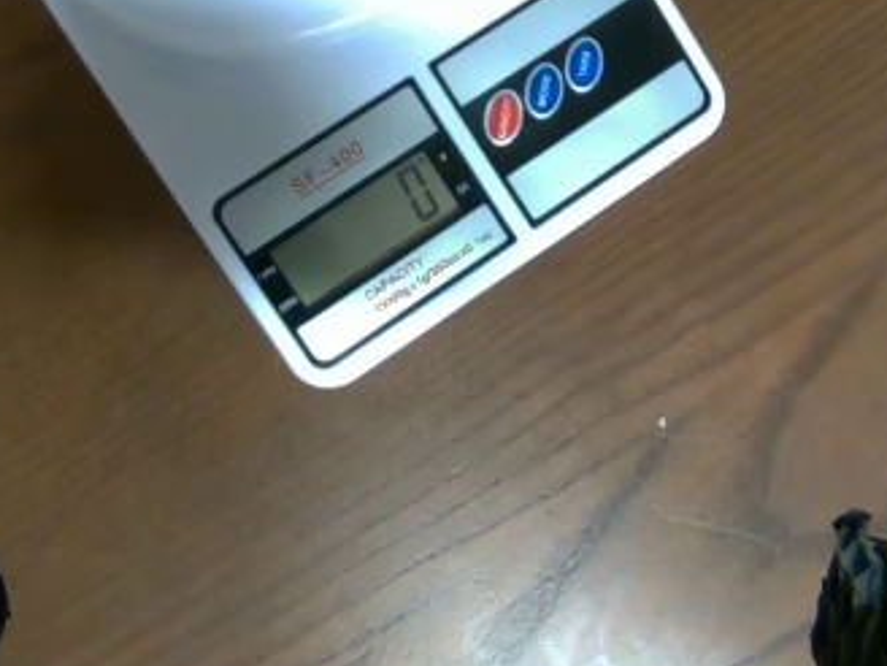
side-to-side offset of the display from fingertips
0.003 m left or so.
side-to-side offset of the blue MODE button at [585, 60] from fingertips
0.049 m right or so.
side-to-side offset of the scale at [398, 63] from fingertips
0.004 m left or so.
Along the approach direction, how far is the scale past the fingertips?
The scale is 0.178 m ahead.
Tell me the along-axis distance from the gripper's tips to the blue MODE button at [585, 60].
Approx. 0.186 m.
